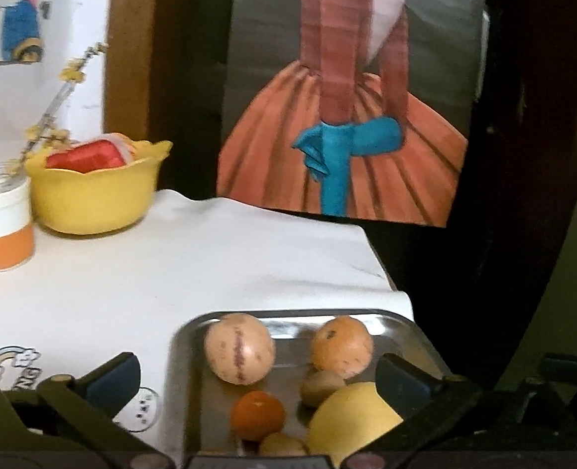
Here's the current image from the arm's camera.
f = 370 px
distance from the surface at column 167, row 234 to the white-and-orange cup located at column 0, row 225:
21.5 cm
yellow bowl pixel:
column 94, row 195
the surface at column 398, row 144 observed depth:
83.2 cm
steel tray (x, y):
column 293, row 316
striped pale fruit pixel:
column 239, row 353
